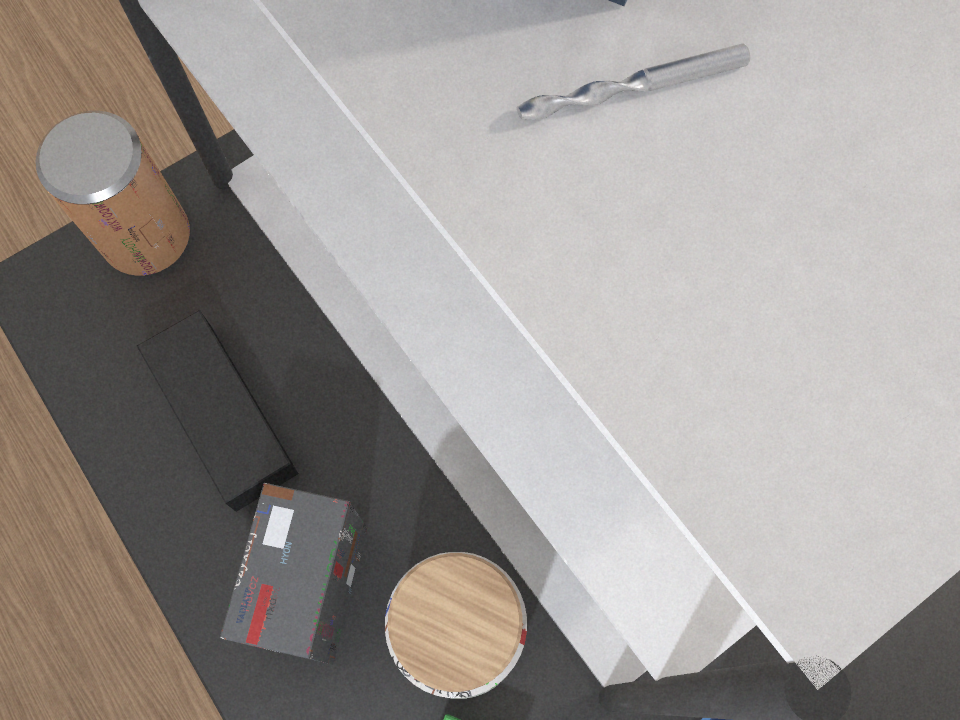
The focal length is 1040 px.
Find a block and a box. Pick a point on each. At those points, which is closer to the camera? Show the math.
Block: pixel (216, 410), depth ≈ 68.8 cm
Box: pixel (296, 574), depth ≈ 58.8 cm
Depths: 58.8 < 68.8
Closer: box
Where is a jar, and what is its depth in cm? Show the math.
Location: (456, 625)
Edges: (456, 552), (456, 698)
Apparent size = 698 - 552 = 146 px
Physical size ≈ 7.9 cm
Depth = focal length * physical size / apparent size = 1040 * 7.9 / 146 = 56.3 cm
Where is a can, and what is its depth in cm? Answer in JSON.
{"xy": [113, 192], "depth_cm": 64.3}
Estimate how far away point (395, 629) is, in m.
0.564
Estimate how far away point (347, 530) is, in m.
0.616
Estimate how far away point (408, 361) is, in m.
0.726
